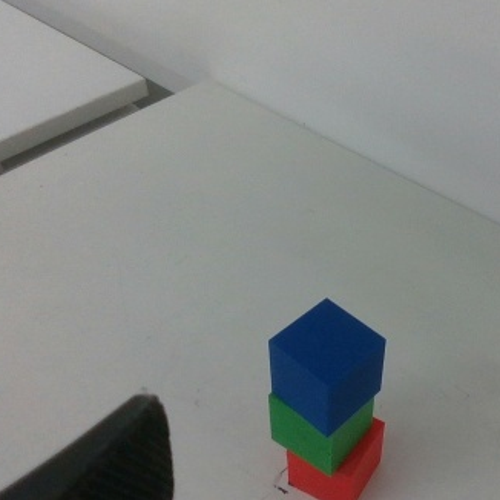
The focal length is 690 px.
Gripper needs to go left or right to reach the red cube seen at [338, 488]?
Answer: left
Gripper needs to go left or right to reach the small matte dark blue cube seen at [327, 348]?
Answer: left
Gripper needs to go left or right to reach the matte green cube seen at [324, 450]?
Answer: left
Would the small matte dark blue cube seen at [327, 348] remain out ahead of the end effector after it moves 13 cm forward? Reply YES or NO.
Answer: YES
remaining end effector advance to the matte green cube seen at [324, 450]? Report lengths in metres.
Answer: 0.264 m
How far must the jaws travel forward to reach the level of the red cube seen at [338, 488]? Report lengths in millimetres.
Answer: 286 mm
